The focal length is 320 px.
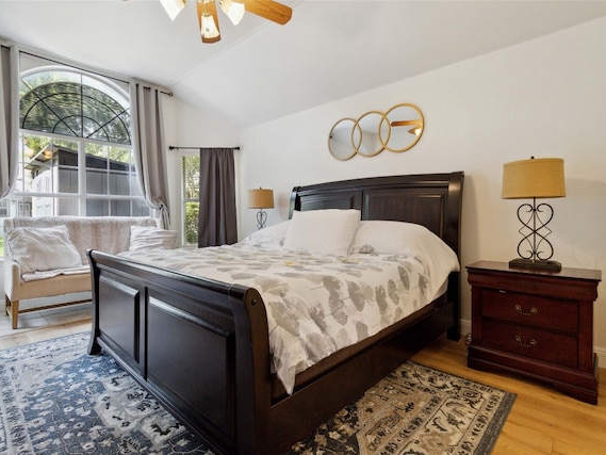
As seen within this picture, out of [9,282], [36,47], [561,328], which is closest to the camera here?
[561,328]

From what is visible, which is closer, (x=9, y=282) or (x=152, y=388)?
(x=152, y=388)

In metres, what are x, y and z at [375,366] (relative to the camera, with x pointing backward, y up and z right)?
(-1.75, -0.74, 0.39)

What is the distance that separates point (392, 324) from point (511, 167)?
1.29 m

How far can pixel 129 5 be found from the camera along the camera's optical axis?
2899mm

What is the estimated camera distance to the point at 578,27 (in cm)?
234

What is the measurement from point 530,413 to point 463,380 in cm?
38

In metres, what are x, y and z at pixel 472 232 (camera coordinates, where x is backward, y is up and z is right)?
(-2.85, -0.05, 1.46)

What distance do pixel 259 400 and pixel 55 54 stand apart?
461 centimetres

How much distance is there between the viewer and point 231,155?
4974 mm

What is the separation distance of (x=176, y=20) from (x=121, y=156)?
2177mm

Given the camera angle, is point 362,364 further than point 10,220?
No

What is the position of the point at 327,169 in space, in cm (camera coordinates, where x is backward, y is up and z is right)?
(-391, 69, 29)

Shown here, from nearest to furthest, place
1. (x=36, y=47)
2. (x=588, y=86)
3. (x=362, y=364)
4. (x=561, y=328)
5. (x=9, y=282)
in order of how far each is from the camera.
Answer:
(x=362, y=364) → (x=561, y=328) → (x=588, y=86) → (x=9, y=282) → (x=36, y=47)

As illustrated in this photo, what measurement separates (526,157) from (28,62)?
5181mm

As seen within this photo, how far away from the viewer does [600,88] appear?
2.28 metres

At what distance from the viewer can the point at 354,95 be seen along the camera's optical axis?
3621 mm

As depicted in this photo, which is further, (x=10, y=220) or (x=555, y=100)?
(x=10, y=220)

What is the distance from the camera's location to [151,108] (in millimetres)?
4510

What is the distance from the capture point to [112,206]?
14.5 feet

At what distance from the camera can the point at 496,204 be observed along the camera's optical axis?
2709mm

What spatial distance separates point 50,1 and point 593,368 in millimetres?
4912

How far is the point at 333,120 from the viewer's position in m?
3.83
